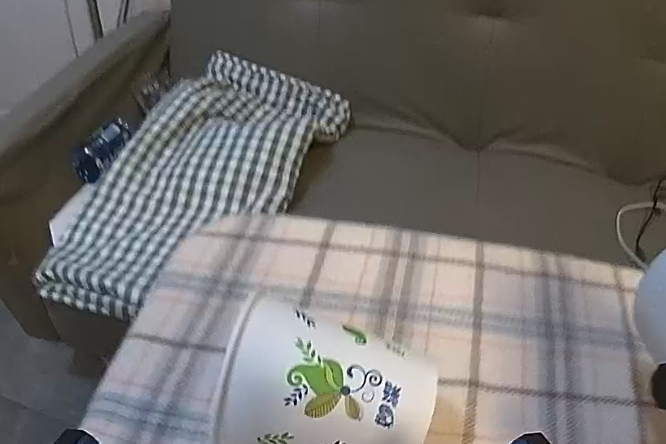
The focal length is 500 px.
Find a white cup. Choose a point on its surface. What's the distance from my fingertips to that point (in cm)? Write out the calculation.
Where the fingertips would meet: at (300, 426), depth ≈ 13.1 cm
White cup: at (308, 385), depth ≈ 18.2 cm
Forward = object depth − fingertip depth = 18.2 − 13.1 = 5.1 cm
Right of the fingertips ≈ 0.3 cm
Down from the fingertips ≈ -0.2 cm
Distance = √(forward² + right² + down²) = √(5.1² + 0.3² + (-0.2)²) = 5.1 cm
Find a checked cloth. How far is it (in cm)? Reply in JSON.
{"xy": [227, 139], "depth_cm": 69.5}
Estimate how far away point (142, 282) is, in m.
0.562
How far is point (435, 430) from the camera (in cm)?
23.1
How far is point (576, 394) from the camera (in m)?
0.241
